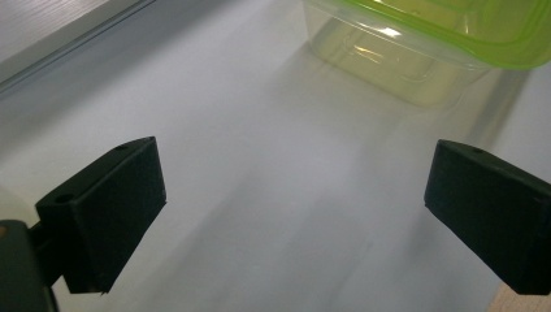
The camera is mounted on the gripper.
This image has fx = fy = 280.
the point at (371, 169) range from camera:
0.133m.
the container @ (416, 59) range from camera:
0.164m.
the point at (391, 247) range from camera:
0.117m.
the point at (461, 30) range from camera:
0.173m.
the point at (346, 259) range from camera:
0.115m.
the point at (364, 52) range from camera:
0.168m.
